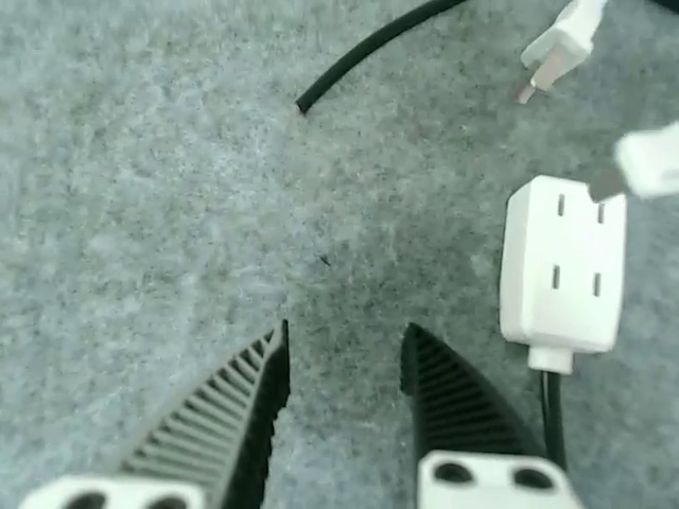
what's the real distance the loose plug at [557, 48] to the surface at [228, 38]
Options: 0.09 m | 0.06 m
0.09 m
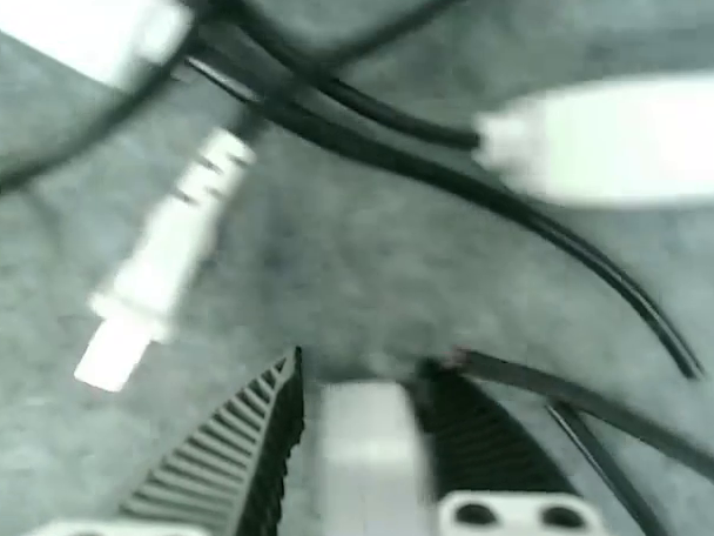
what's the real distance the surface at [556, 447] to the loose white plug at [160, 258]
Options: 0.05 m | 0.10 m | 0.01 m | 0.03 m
0.10 m
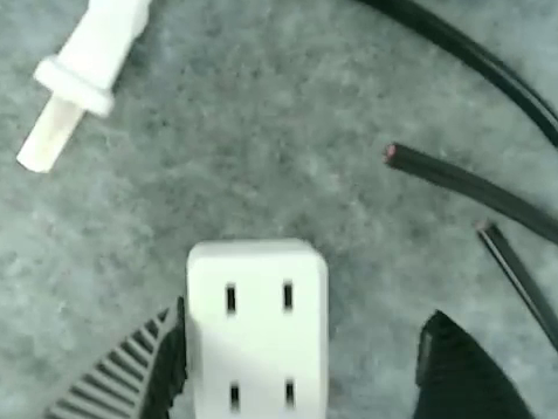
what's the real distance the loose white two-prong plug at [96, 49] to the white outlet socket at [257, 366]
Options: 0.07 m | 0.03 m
0.07 m
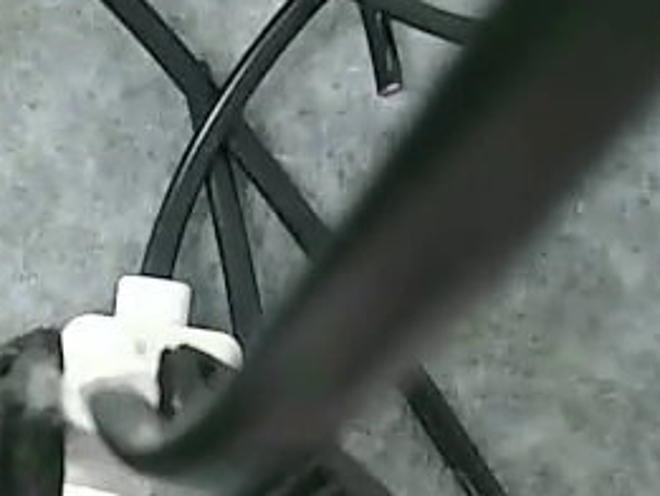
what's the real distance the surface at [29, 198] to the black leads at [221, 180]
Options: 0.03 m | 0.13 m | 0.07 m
0.03 m
